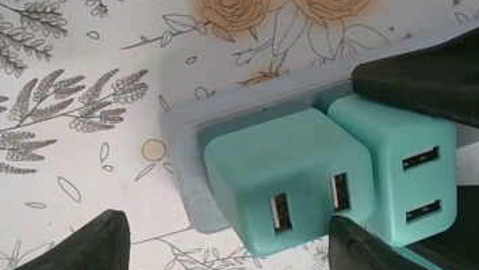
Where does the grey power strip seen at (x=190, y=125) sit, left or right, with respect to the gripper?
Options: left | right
left
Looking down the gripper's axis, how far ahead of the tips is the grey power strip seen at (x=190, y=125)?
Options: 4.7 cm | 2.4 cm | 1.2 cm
4.7 cm
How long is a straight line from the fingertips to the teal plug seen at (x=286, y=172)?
2.2 cm
